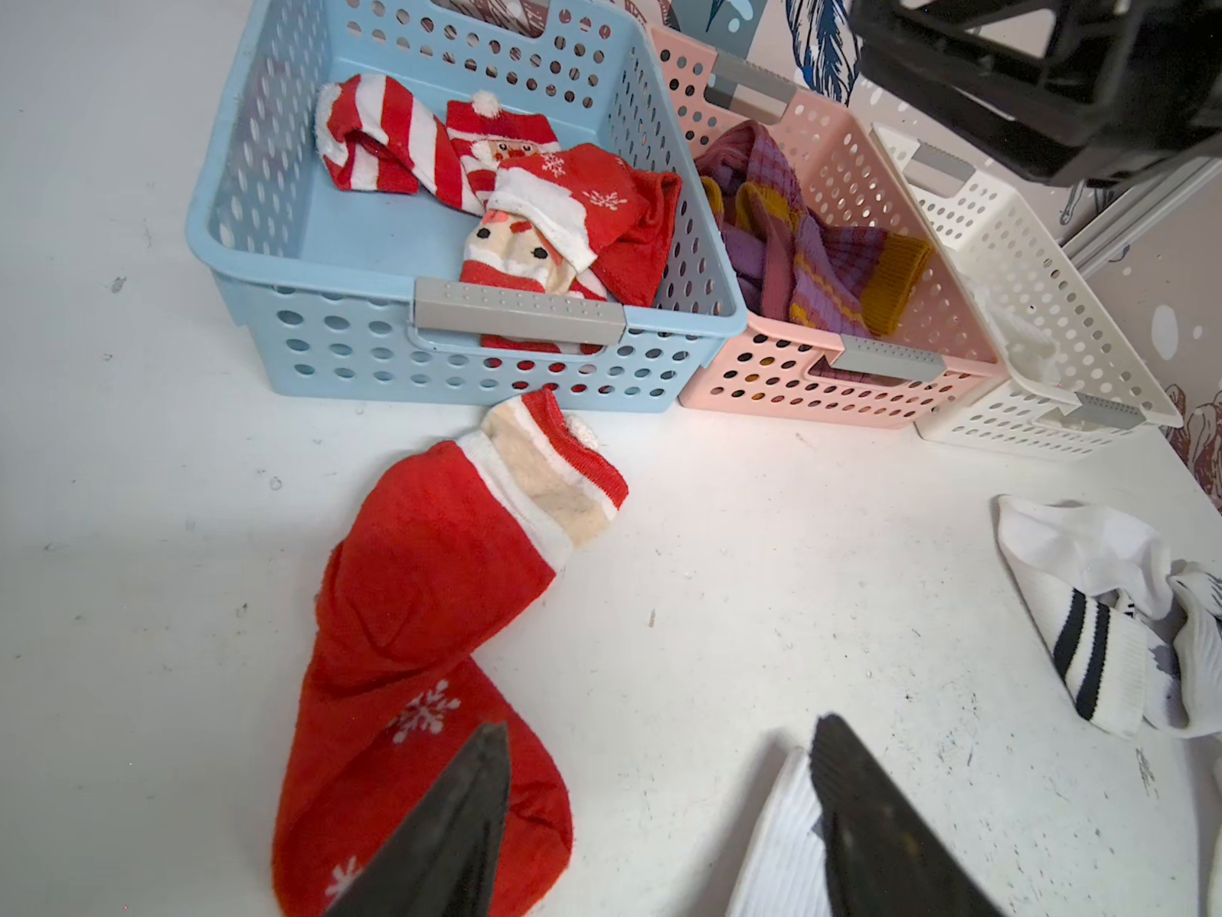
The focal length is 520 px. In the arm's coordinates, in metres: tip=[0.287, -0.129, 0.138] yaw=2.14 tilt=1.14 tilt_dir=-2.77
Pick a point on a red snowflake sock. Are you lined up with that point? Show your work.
Red snowflake sock: pixel (471, 522)
Spot straight below the gripper: (523, 791)
Gap right in the image ≈ -0.037 m
Gap up in the image ≈ 0.090 m
Image right, in the arm's axes = (cos(yaw), sin(yaw)) = (cos(2.14), sin(2.14)) = (-0.539, 0.842)
Image up, in the arm's axes = (-sin(yaw), cos(yaw)) = (-0.842, -0.539)
Move = gap right × image right + gap up × image up = -0.037 × (-0.539, 0.842) + 0.090 × (-0.842, -0.539) = (-0.056, -0.080) m
Target = tip + move = (0.287, -0.129) + (-0.056, -0.080) = (0.231, -0.209) m
Length of the move = √((-0.056)² + (-0.080)²) = 0.098 m
Lined up (within 0.02 m)? 0.098 ≥ 0.02, so no
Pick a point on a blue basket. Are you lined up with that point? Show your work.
Blue basket: pixel (328, 289)
Spot straight below the gripper: (523, 791)
Gap right in the image ≈ -0.097 m
Gap up in the image ≈ 0.124 m
Image right, in the arm's axes = (cos(yaw), sin(yaw)) = (cos(2.14), sin(2.14)) = (-0.539, 0.842)
Image up, in the arm's axes = (-sin(yaw), cos(yaw)) = (-0.842, -0.539)
Move = gap right × image right + gap up × image up = -0.097 × (-0.539, 0.842) + 0.124 × (-0.842, -0.539) = (-0.052, -0.149) m
Target = tip + move = (0.287, -0.129) + (-0.052, -0.149) = (0.235, -0.278) m
Length of the move = √((-0.052)² + (-0.149)²) = 0.158 m
Lined up (within 0.02 m)? 0.158 ≥ 0.02, so no
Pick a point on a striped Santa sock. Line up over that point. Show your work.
Striped Santa sock: pixel (384, 145)
Spot straight below the gripper: (523, 791)
Gap right in the image ≈ -0.125 m
Gap up in the image ≈ 0.281 m
Image right, in the arm's axes = (cos(yaw), sin(yaw)) = (cos(2.14), sin(2.14)) = (-0.539, 0.842)
Image up, in the arm's axes = (-sin(yaw), cos(yaw)) = (-0.842, -0.539)
Move = gap right × image right + gap up × image up = -0.125 × (-0.539, 0.842) + 0.281 × (-0.842, -0.539) = (-0.169, -0.257) m
Target = tip + move = (0.287, -0.129) + (-0.169, -0.257) = (0.118, -0.386) m
Length of the move = √((-0.169)² + (-0.257)²) = 0.308 m
Lined up to begin with (within 0.02 m)? 0.308 ≥ 0.02, so no
